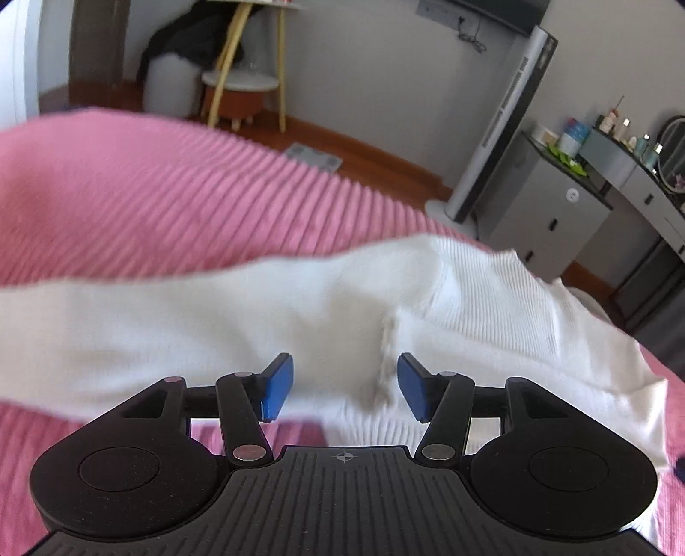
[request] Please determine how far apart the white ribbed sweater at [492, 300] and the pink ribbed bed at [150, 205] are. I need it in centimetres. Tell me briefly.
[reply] My estimate is 29.4 centimetres.
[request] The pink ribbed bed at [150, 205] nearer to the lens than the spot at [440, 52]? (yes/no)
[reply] Yes.
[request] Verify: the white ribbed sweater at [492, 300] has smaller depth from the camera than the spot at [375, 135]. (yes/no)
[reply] Yes.
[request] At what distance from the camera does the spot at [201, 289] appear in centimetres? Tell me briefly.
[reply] Around 18.1 centimetres.
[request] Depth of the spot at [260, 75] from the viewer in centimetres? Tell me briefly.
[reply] Around 127.2 centimetres.
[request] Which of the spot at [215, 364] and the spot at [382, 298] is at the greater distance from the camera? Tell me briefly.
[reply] The spot at [382, 298] is further away.
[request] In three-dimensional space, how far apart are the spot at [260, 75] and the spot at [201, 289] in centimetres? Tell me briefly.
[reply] My estimate is 151.9 centimetres.
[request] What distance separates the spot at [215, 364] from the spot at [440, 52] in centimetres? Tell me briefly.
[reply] Around 150.1 centimetres.
